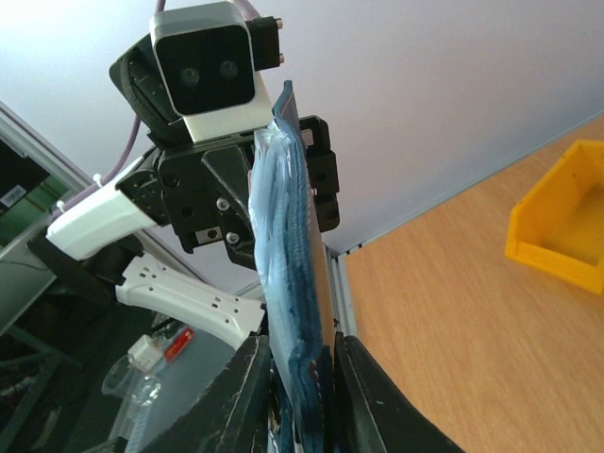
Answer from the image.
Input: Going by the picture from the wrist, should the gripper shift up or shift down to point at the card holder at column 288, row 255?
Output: up
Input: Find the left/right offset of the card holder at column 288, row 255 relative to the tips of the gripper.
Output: left 0.3 cm
